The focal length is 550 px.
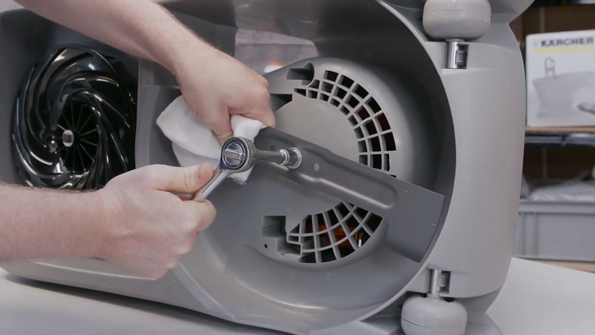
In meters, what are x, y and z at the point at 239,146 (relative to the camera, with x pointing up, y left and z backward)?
(0.02, 0.05, -0.51)

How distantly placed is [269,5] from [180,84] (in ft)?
0.45

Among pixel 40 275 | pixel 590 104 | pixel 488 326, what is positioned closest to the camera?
pixel 488 326

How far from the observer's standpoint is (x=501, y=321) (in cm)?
62

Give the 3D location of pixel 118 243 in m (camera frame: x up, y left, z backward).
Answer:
(-0.07, 0.15, -0.47)

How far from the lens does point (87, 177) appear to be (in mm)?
736

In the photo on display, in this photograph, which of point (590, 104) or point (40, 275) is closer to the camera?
point (40, 275)

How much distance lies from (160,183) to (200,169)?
4cm

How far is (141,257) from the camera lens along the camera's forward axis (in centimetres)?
48

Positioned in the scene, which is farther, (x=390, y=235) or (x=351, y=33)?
(x=351, y=33)

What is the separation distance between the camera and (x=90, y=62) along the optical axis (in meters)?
0.75

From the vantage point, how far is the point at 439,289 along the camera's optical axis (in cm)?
51

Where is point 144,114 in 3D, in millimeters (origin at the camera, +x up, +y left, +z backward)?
(62, 182, -653)

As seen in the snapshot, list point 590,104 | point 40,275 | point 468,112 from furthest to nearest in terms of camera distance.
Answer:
1. point 590,104
2. point 40,275
3. point 468,112

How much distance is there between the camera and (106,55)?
0.77m

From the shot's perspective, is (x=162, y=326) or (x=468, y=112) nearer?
(x=468, y=112)

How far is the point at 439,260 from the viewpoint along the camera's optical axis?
0.49m

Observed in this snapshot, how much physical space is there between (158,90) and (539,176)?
1.63 meters

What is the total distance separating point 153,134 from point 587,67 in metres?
1.24

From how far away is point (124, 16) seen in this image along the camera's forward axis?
60 centimetres

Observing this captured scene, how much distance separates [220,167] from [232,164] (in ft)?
0.04

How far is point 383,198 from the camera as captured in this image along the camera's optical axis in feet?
1.72

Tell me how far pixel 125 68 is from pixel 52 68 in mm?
109
